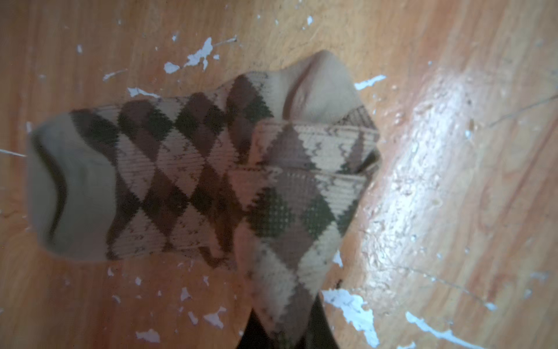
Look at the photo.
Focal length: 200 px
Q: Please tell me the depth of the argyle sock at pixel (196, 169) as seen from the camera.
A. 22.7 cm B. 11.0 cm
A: B
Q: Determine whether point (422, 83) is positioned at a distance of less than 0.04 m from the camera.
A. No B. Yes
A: A
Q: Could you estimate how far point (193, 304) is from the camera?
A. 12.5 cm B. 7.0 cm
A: A
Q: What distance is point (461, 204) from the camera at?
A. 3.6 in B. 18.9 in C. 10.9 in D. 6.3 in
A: A
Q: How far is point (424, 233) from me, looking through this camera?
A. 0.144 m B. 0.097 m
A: B
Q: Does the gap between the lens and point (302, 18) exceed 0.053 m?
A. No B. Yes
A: B
